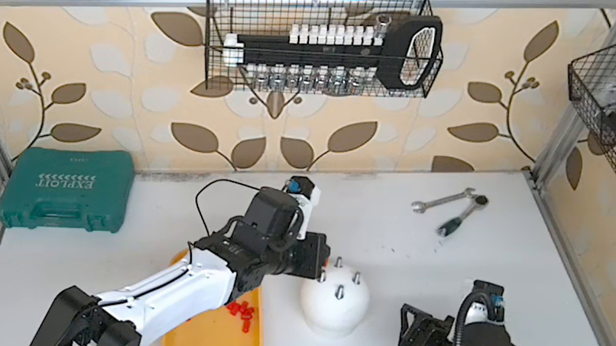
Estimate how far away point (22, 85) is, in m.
1.10
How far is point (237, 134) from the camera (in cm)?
119.0
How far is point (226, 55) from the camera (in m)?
0.84
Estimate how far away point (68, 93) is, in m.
1.11
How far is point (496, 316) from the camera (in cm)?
72.0
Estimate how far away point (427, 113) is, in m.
1.15
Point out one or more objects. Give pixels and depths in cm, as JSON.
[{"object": "socket set holder rail", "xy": [400, 51], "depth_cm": 84.8}, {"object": "silver combination wrench", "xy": [419, 205], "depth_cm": 116.9}, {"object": "green plastic tool case", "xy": [46, 189], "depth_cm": 113.9}, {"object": "green handled ratchet wrench", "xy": [448, 227], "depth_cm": 111.6}]
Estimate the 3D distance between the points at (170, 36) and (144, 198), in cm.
34.1
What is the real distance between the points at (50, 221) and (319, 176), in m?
0.57
